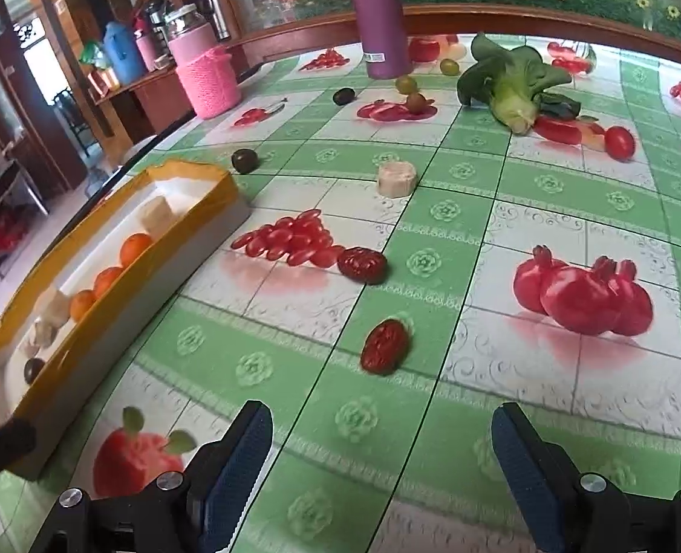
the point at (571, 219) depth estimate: 21.5 cm.
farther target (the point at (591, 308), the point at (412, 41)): The point at (412, 41).
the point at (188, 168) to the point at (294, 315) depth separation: 9.3 cm.
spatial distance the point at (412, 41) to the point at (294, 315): 47.3 cm.
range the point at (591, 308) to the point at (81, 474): 33.4 cm.
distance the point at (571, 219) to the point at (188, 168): 31.5 cm.
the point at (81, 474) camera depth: 17.7 cm.
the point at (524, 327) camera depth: 17.5 cm.
